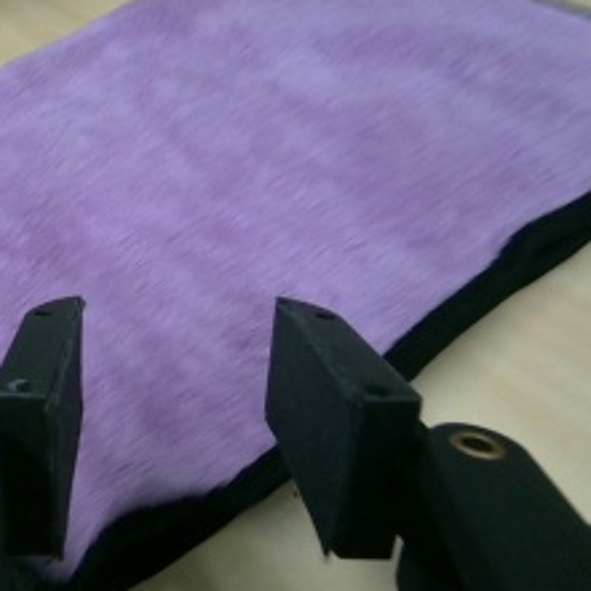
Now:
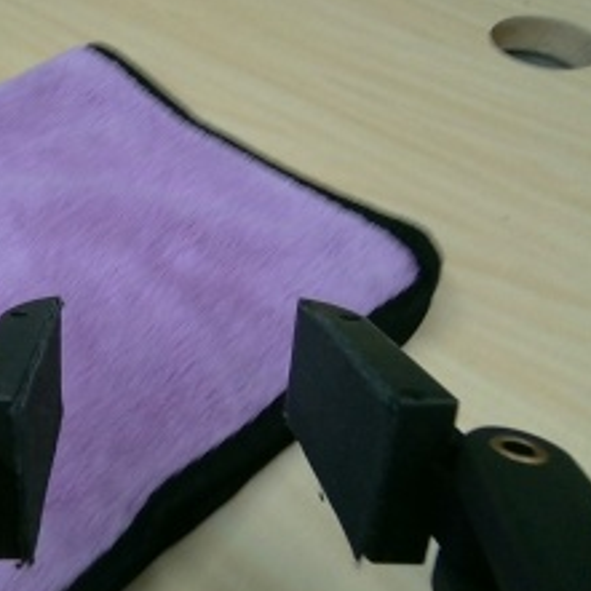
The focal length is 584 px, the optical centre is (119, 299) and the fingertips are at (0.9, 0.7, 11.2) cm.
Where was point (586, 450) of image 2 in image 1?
out of view
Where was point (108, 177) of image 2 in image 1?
[396, 13]
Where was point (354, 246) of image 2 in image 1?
out of view
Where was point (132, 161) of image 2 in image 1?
[415, 1]
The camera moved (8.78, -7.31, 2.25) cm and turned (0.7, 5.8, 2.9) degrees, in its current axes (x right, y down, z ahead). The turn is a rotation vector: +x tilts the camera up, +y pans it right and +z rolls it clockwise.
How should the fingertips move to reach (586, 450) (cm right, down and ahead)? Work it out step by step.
Same point in image 1: out of view, so can't triangulate
Depth ≈ 16.2 cm
Right of the camera ≈ 13.1 cm
Down from the camera ≈ 4.3 cm
Offset = (right, down, depth) − fingertips = (13.1, 4.3, 16.2) − (0.9, 0.7, 11.2) = (12.2, 3.6, 5.0) cm
Between the fingers? no
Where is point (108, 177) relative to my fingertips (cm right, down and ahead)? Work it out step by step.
Same point in image 1: (396, 13)
Lens distortion: small
Without the rotation = (396, 13) rotated by (-0.7, -5.8, -2.9) degrees = (312, 21)
Parallax in x = 312 − 108 = 204 px
Pixels from centre = 312 − 119 = 193 px
Depth = (focal length × move right − pixels from centre × move ahead) ÷ parallax = (584 × 8.78 − 193 × 2.25) ÷ 204 = (5127.52 − 434.25) ÷ 204 = 4693.27 ÷ 204 = 23.0 cm
Right of the camera = (x − centre x) × depth ÷ focal length = (108 − 119) × 23.0 ÷ 584 = -0.4 cm
Down from the camera = (y − centre y) × depth ÷ focal length = (177 − 299) × 23.0 ÷ 584 = -4.8 cm
Offset = (right, down, depth) − fingertips = (-0.4, -4.8, 23.0) − (0.9, 0.7, 11.2) = (-1.3, -5.5, 11.8) cm
Between the fingers? no
